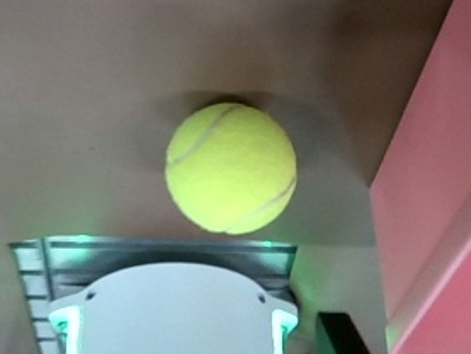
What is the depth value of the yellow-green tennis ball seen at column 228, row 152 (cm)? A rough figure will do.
32
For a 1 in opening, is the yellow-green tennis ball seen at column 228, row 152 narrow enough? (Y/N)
N
